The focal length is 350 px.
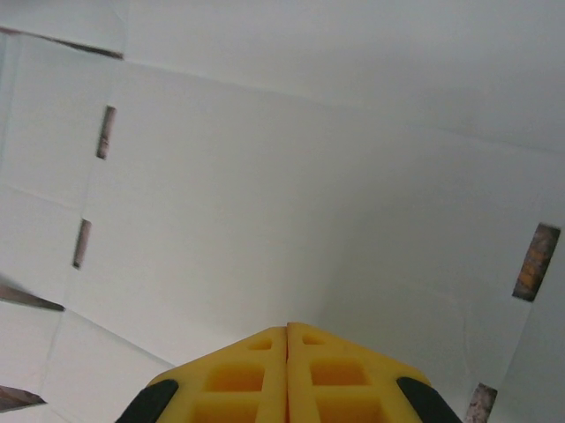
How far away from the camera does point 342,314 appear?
4.12 inches

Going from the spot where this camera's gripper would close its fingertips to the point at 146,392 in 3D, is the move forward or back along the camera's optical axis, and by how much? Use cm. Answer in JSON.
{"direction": "back", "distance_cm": 3.2}

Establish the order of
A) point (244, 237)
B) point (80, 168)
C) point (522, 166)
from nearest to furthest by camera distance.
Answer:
point (522, 166) → point (244, 237) → point (80, 168)

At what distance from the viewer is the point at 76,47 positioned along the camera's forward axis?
0.136 meters

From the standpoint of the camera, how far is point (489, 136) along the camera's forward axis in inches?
3.60

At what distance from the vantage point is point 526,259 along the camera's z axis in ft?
0.293

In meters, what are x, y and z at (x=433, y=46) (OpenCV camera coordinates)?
(0.042, -0.046, 0.095)

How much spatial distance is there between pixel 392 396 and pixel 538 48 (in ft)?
0.301

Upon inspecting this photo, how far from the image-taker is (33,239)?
14.6 centimetres

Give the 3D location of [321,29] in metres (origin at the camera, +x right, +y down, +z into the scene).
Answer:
(0.012, -0.056, 0.105)

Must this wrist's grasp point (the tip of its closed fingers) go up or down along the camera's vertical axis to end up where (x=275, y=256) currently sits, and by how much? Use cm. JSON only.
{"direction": "up", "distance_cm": 2.1}

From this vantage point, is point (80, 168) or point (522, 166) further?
point (80, 168)

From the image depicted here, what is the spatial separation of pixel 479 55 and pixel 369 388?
3.47 inches

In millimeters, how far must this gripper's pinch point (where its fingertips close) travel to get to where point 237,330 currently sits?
28

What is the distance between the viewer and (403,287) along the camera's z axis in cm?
9.9

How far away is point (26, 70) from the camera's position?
0.145 m

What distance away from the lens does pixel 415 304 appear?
0.322ft

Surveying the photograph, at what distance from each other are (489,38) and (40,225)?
175 millimetres

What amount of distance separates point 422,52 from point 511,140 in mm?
34

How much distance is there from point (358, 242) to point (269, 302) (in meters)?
0.035

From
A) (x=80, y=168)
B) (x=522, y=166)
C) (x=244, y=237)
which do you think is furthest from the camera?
(x=80, y=168)

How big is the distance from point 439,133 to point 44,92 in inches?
6.04

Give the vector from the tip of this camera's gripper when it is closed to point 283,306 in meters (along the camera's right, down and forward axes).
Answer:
(-0.001, -0.005, 0.017)

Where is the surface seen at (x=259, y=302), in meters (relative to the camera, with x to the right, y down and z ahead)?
(-0.008, 0.030, 0.114)

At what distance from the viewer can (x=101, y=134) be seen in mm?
133

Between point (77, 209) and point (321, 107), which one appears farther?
point (77, 209)

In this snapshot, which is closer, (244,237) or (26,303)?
(244,237)
